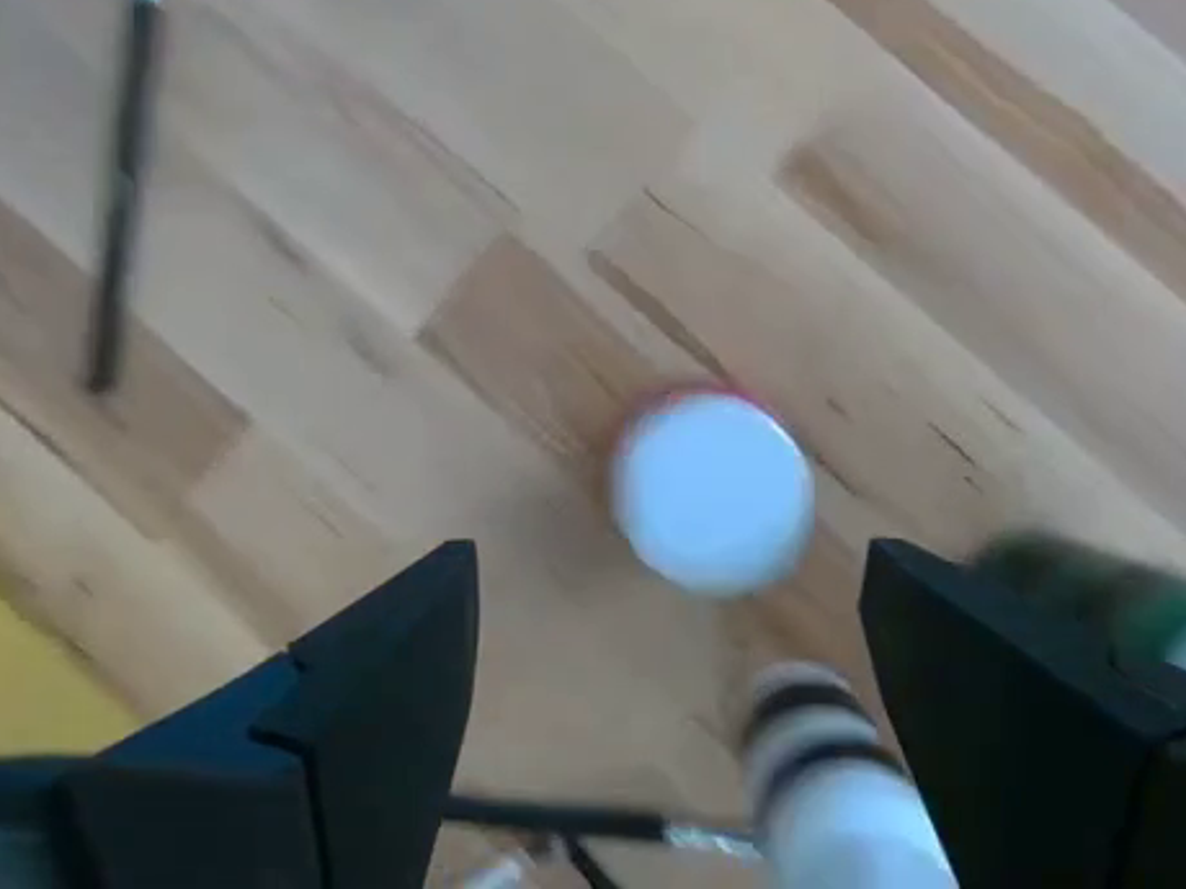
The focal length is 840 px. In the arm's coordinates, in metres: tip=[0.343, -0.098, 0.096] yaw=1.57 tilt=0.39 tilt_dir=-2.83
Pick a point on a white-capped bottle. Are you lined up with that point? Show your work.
White-capped bottle: at (712, 490)
Going straight down, the gripper lands at: (687, 559)
Gap right in the picture ≈ 0.004 m
Gap up in the picture ≈ 0.009 m
Picture right, in the arm's axes = (cos(yaw), sin(yaw)) = (cos(1.57), sin(1.57)) = (0.001, 1.000)
Picture up, in the arm's axes = (-sin(yaw), cos(yaw)) = (-1.000, 0.001)
Move = gap right × picture right + gap up × picture up = 0.004 × (0.001, 1.000) + 0.009 × (-1.000, 0.001) = (-0.009, 0.004) m
Target = tip + move = (0.343, -0.098) + (-0.009, 0.004) = (0.334, -0.094) m
Distance to move = √((-0.009)² + 0.004²) = 0.010 m
Lined up (within 0.02 m)? 0.010 < 0.02, so yes
